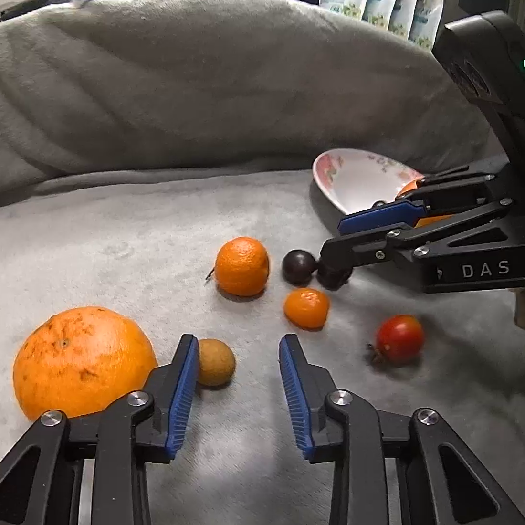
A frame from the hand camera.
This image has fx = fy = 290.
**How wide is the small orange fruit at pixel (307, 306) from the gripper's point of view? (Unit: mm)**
About 28 millimetres.

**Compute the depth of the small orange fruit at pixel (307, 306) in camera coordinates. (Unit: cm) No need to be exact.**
17 centimetres or so.

